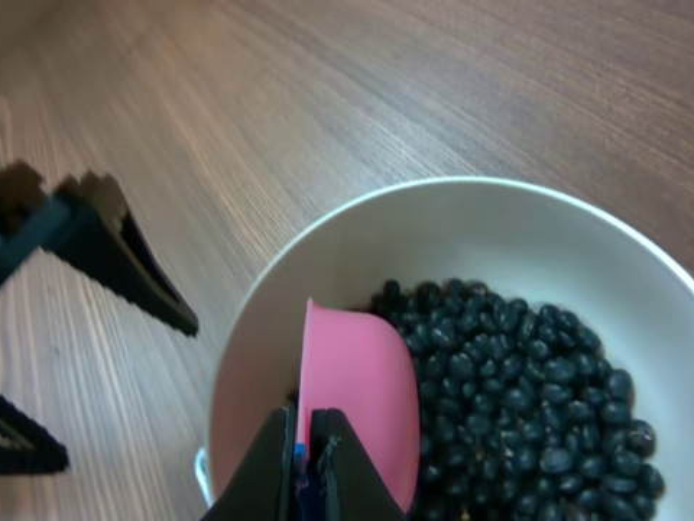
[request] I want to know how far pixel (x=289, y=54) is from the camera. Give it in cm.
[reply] 39.3
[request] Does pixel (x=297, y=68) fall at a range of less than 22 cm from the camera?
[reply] Nope.
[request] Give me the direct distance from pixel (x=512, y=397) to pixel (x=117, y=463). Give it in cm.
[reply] 26.2
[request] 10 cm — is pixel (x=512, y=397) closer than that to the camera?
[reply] Nope.
